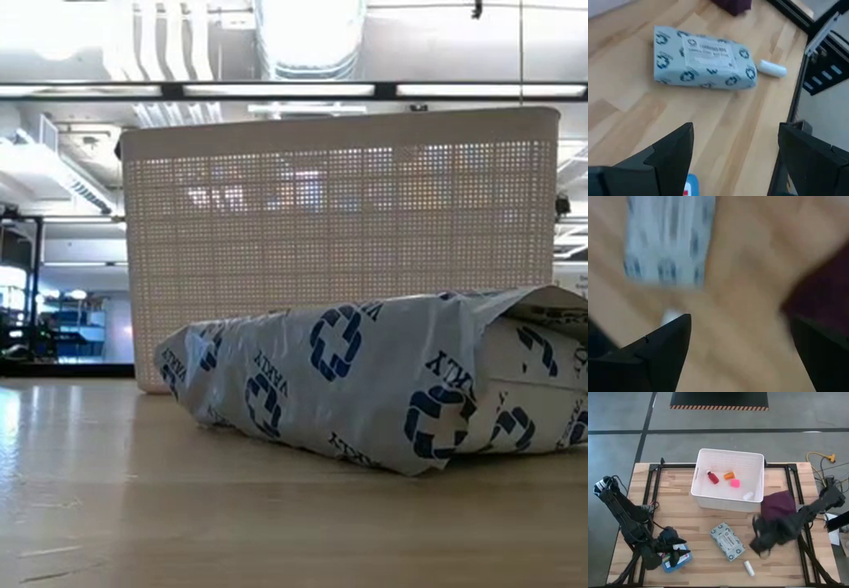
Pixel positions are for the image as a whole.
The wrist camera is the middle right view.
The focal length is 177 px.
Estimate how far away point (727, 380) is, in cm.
29.2
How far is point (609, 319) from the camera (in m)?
0.296
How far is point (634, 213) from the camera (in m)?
0.221
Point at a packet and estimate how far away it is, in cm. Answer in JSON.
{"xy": [669, 233], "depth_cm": 22.6}
